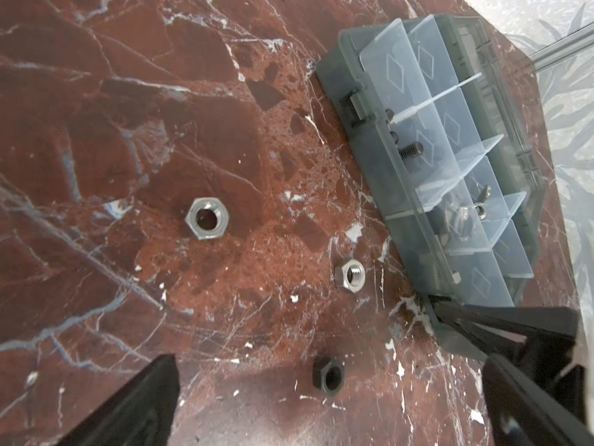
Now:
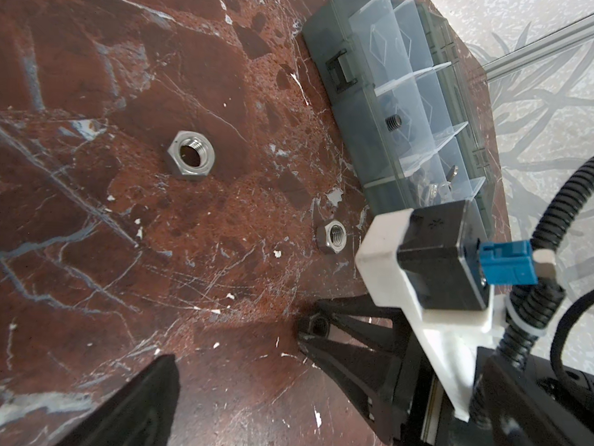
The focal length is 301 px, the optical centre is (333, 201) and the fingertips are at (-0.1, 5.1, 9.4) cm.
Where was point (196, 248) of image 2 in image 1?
[215, 303]
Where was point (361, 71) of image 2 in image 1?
[374, 108]
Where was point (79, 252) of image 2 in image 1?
[113, 320]
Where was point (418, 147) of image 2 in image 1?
[445, 169]
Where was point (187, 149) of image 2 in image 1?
[204, 212]
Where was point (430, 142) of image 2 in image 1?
[455, 167]
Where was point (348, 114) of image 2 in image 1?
[364, 148]
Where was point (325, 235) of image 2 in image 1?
[342, 276]
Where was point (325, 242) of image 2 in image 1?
[343, 283]
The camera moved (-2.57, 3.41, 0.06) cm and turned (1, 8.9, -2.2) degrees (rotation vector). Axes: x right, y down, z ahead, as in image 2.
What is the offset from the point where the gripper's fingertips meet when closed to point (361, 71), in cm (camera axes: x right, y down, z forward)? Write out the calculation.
Same point in image 1: (374, 108)
Lens distortion: small
Without the rotation = (374, 108) rotated by (-1, -8.9, 2.2) degrees = (330, 115)
Parallax in y = 115 - 71 = 44 px
Pixels from centre = 115 - 201 = -86 px
Depth = (focal length * move down - pixels from centre * move ahead) / parallax = (301 * 3.41 - (-86) * 0.06) / 44 = (1026.41 - (-5.16)) / 44 = 1031.57 / 44 = 23.4 cm
Right of the camera ≈ 2.2 cm
Down from the camera ≈ -9.5 cm
Offset = (right, down, depth) - fingertips = (2.2, -9.5, 23.4) - (-0.1, 5.1, 9.4) = (2.3, -14.6, 14.0) cm
If I closed now, would that point be between the fingertips? no
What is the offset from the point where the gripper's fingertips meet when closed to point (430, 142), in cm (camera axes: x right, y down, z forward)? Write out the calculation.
Same point in image 1: (455, 167)
Lens distortion: small
Without the rotation = (455, 167) rotated by (-1, -8.9, 2.2) degrees = (404, 177)
Parallax in y = 177 - 142 = 35 px
Pixels from centre = 177 - 201 = -24 px
Depth = (focal length * move down - pixels from centre * move ahead) / parallax = (301 * 3.41 - (-24) * 0.06) / 35 = (1026.41 - (-1.44)) / 35 = 1027.85 / 35 = 29.4 cm
Right of the camera ≈ 9.5 cm
Down from the camera ≈ -5.5 cm
Offset = (right, down, depth) - fingertips = (9.5, -5.5, 29.4) - (-0.1, 5.1, 9.4) = (9.6, -10.6, 20.0) cm
If I closed now, would that point be between the fingertips? no
